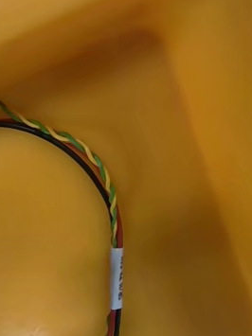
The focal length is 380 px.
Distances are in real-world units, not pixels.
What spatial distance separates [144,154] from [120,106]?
0.017m

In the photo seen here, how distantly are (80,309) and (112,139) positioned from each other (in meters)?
0.064

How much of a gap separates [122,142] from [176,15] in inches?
1.60

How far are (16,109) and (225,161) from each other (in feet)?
0.223

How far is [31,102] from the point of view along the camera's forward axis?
11.2cm

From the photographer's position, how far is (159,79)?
0.377ft

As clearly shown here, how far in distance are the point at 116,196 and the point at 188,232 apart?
0.028 meters

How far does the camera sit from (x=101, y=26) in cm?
10.9

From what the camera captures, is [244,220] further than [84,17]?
Yes

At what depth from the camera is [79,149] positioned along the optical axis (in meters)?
0.117

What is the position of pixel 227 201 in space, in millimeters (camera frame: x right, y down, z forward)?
(34, 11, 127)

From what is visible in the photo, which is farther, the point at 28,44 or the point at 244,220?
the point at 244,220

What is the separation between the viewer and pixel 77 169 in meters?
0.119

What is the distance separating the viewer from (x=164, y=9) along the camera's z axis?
11.0 cm

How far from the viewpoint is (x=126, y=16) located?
0.359 feet

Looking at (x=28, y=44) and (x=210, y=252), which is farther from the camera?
(x=210, y=252)

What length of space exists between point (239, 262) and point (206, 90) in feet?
0.204

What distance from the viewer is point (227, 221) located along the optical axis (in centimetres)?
13.0

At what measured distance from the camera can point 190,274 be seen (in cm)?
13.5

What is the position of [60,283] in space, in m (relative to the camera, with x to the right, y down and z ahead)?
(-0.023, 0.041, 0.130)

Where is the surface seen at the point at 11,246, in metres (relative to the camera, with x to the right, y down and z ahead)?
(-0.039, 0.027, 0.123)
